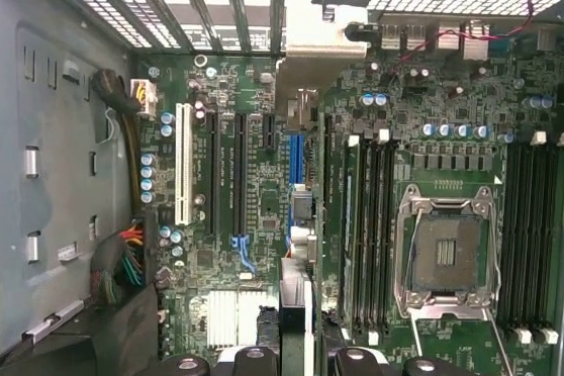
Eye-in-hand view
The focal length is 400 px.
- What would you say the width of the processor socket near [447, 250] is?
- around 7.9 cm
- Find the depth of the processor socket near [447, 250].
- around 30.2 cm
